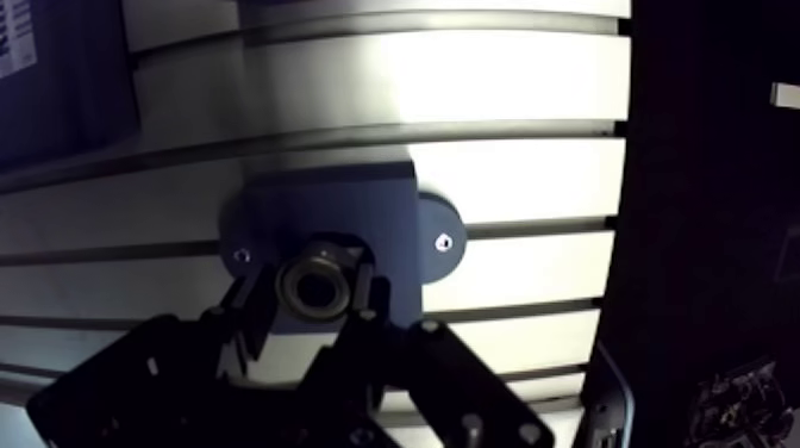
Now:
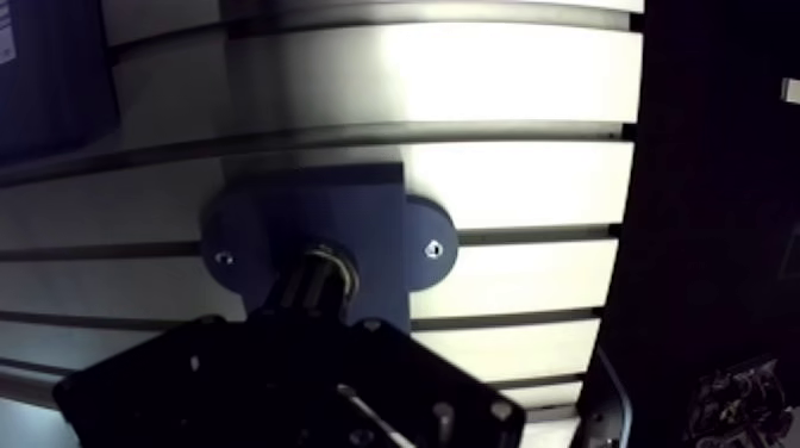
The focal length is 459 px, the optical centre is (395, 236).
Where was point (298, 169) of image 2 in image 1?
[314, 168]
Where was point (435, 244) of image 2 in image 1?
[444, 238]
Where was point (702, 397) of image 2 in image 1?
[702, 402]
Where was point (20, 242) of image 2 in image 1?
[35, 245]
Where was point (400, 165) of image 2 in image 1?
[411, 163]
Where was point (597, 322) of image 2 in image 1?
[596, 312]
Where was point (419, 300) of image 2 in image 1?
[430, 293]
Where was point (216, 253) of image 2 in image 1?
[234, 251]
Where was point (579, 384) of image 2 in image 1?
[581, 375]
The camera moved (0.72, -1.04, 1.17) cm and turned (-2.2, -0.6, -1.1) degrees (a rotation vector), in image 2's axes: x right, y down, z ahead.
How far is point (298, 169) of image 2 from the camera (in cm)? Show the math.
In image 1: (314, 168)
Lens distortion: small
With the camera's turn undone = (314, 168) rotated by (2.2, 0.6, 1.1) degrees = (320, 149)
Disparity in x = 320 - 298 = 22 px
Pixels from centre = 320 - 395 = -75 px
Depth = (focal length * move right - pixels from centre * move ahead) / disparity = (459 * 0.72 - (-75) * 1.17) / 22 = (330.48 - (-87.75)) / 22 = 418.23 / 22 = 19.0 cm
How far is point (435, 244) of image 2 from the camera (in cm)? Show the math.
In image 1: (444, 238)
Lens distortion: small
With the camera's turn undone = (444, 238) rotated by (2.2, 0.6, 1.1) degrees = (449, 221)
Disparity in y = 221 - 244 = -23 px
Pixels from centre = 221 - 236 = -15 px
Depth = (focal length * move down - pixels from centre * move ahead) / disparity = (459 * (-1.04) - (-15) * 1.17) / (-23) = (-477.36 - (-17.55)) / (-23) = -459.81 / (-23) = 20.0 cm
